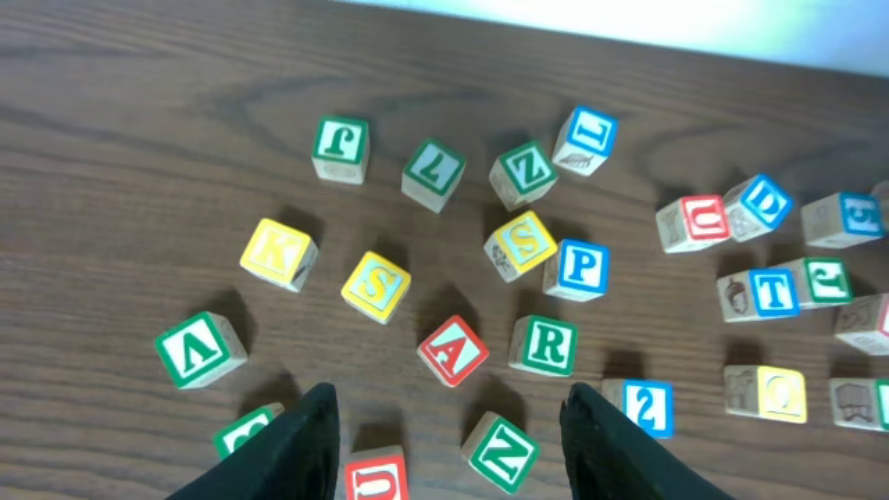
how far till the fingertips are even with the yellow block located at (375, 289)
14.7 cm or so.
whats the distance to the cube located at (202, 352) from the gripper fingers
Close to 18.9 cm.
Relative to my fingertips, how far to the side is the pale block located at (588, 134)?
Close to 9.2 cm right.
To get my fingers lined up with the yellow block located at (375, 289), which way and how far do I move sideways?
Something like 4.0 cm left.
For the hand to aim right at the pale block located at (588, 134), up or down according to its camera?
Camera frame says up.
Measured only along the gripper's pointing direction, how far away from the fingertips is the pale block located at (588, 134)?
Still 22.9 cm.
